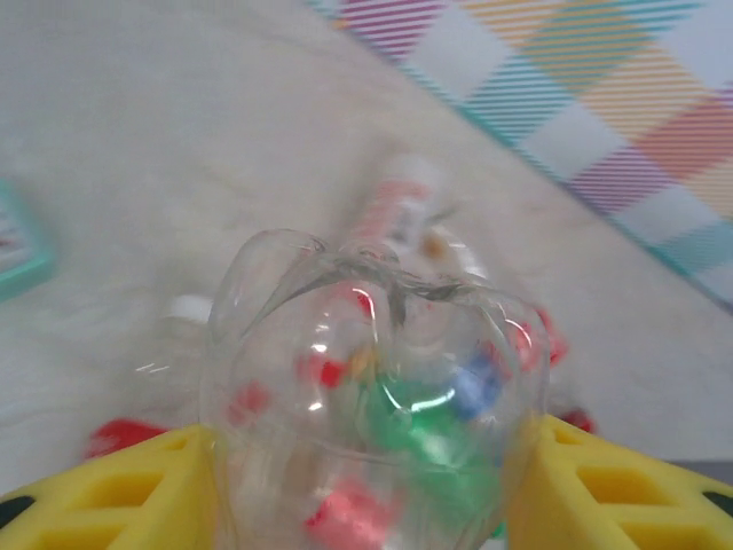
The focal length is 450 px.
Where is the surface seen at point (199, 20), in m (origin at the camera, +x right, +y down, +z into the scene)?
(-0.141, -0.226, 0.393)

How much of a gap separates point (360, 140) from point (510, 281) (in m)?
0.211

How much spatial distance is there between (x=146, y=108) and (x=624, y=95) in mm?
465

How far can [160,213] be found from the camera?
12.94 inches

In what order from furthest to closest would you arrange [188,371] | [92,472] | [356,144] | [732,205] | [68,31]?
[732,205] → [356,144] → [68,31] → [188,371] → [92,472]

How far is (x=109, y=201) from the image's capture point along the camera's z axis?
315 mm

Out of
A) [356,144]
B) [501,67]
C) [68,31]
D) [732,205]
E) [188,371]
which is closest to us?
[188,371]

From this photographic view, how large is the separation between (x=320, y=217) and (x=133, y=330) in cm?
17.2

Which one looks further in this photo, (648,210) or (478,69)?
(648,210)

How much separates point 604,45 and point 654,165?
17.3cm

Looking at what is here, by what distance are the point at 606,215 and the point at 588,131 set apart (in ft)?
0.491

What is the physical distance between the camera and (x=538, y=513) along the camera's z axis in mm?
72

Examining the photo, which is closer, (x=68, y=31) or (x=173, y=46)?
(x=68, y=31)

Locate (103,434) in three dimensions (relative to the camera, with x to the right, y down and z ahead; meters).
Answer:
(-0.135, 0.084, 0.235)

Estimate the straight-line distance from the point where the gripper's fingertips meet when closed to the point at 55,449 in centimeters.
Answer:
25.5

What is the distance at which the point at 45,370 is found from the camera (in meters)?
0.270

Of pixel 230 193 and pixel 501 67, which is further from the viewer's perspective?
pixel 501 67

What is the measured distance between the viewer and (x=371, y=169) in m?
0.431

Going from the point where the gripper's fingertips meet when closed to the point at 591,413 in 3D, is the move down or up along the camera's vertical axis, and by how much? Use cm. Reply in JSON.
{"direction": "down", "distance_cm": 10.8}

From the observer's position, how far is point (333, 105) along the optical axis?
0.433m

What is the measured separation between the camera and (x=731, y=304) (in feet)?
2.253

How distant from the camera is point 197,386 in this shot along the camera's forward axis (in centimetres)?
30.6

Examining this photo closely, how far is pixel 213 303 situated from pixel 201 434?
0.834ft

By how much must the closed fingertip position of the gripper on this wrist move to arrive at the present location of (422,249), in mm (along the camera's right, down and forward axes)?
(58, -61, 337)

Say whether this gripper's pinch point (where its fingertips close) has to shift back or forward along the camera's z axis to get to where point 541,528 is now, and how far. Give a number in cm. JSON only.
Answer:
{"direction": "back", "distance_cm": 2.2}

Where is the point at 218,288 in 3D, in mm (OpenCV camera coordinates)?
(-104, 9, 330)

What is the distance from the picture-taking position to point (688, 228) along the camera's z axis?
0.590m
